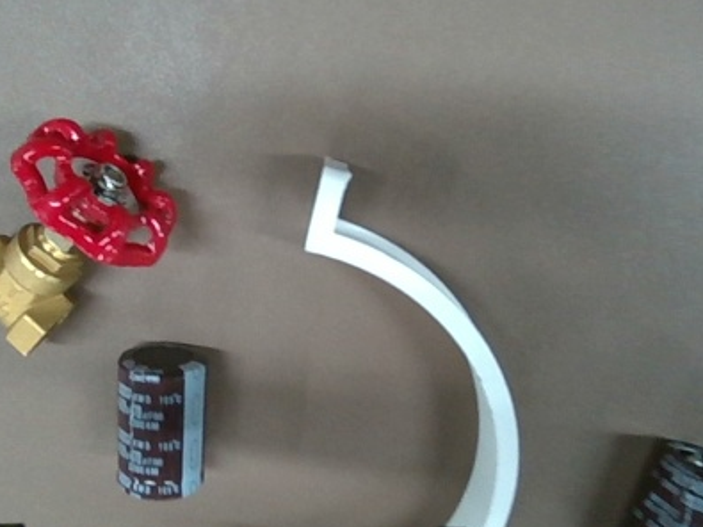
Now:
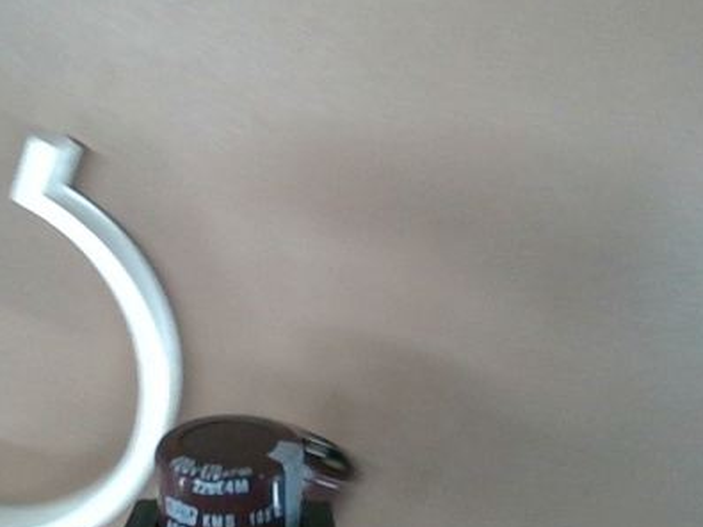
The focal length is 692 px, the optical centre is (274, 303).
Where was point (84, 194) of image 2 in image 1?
[362, 225]
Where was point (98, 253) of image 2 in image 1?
[417, 289]
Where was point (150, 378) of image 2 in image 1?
[498, 423]
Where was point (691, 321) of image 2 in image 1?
out of view
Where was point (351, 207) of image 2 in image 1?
[692, 162]
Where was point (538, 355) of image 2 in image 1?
out of view
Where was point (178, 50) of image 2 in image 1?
[451, 22]
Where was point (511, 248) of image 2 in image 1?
out of view
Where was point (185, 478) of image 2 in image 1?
moved
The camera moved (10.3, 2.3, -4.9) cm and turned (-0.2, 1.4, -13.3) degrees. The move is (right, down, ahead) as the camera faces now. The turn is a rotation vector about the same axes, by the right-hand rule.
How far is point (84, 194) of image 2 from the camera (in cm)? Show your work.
Match in image 1: (362, 225)
Lens distortion: small
With the camera's turn undone = (362, 225) rotated by (0.2, -1.4, 13.3) degrees = (361, 243)
Parallax in x = 361 - 84 = 277 px
Pixels from centre = 361 - 274 = 87 px
Depth = (focal length * move right - pixels from centre * move ahead) / parallax = (692 * 10.3 - 87 * (-4.9)) / 277 = (7127.6 - (-426.3)) / 277 = 7553.9 / 277 = 27.3 cm
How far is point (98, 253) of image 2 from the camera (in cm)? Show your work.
Match in image 1: (417, 289)
Lens distortion: small
With the camera's turn undone = (417, 289) rotated by (0.2, -1.4, 13.3) degrees = (399, 318)
Parallax in x = 399 - 98 = 301 px
Pixels from centre = 399 - 274 = 125 px
Depth = (focal length * move right - pixels from centre * move ahead) / parallax = (692 * 10.3 - 125 * (-4.9)) / 301 = (7127.6 - (-612.5)) / 301 = 7740.1 / 301 = 25.7 cm
